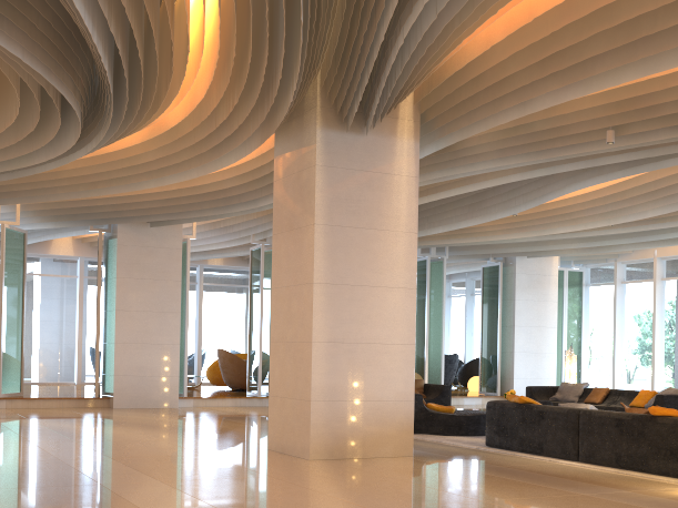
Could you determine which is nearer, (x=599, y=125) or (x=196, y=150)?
(x=599, y=125)

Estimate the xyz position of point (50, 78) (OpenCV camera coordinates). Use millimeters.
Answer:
(-2556, -1550, 9240)

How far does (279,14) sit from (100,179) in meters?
6.67

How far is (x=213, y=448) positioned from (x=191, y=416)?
5738mm

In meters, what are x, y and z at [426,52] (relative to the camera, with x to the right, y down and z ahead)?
(0.79, -1.79, 8.97)

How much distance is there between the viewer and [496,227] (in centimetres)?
1955

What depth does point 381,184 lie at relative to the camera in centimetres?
1091

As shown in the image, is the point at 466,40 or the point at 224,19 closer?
the point at 466,40

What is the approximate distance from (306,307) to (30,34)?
12.5 feet

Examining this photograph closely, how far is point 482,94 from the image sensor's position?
32.8ft

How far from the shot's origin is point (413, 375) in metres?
10.9

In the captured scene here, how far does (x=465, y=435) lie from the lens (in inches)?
528

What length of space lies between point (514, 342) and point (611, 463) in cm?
1325

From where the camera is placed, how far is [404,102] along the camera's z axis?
11.1 meters

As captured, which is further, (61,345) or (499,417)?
(61,345)

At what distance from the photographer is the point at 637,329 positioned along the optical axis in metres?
22.9

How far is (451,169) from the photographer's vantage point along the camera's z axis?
13.0 meters

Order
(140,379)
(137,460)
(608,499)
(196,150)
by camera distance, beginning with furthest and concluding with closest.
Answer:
(140,379) > (196,150) > (137,460) > (608,499)

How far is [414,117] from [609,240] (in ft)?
33.0

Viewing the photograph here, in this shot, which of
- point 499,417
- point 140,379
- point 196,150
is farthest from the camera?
point 140,379

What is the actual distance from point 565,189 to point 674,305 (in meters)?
9.06

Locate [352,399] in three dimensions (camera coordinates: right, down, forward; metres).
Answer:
(0.14, 1.57, 10.55)

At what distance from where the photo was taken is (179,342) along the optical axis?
19614mm
